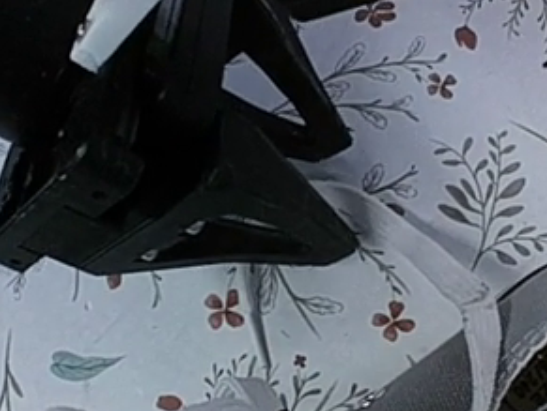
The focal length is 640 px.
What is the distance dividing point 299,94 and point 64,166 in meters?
0.095

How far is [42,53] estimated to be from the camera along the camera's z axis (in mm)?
134

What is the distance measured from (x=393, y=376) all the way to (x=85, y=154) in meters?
0.119

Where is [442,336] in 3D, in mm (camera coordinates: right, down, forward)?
(53, 42, 194)

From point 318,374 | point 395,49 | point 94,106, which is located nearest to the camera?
point 94,106

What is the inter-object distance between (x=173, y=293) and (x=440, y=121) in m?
0.113

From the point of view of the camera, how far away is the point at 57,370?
0.208 m

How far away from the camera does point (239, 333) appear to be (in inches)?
8.10

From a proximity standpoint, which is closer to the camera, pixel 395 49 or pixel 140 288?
pixel 140 288

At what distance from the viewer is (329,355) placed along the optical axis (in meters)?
0.198

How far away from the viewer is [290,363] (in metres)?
0.199

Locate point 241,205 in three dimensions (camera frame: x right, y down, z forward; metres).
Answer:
(-0.007, 0.000, 0.146)

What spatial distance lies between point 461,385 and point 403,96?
0.131 meters

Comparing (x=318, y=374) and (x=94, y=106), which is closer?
(x=94, y=106)

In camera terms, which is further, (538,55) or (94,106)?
(538,55)

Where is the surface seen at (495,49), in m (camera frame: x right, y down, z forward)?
(0.088, -0.060, 0.238)

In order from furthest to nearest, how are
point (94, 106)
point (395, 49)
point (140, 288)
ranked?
point (395, 49), point (140, 288), point (94, 106)

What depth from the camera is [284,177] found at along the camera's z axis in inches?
6.37

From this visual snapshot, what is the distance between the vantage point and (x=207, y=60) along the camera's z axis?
14.7cm

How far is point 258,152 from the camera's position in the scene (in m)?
0.153

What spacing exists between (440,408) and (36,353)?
5.66 inches

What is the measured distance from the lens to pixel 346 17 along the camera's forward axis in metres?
0.256

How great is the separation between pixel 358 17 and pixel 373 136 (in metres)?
0.058
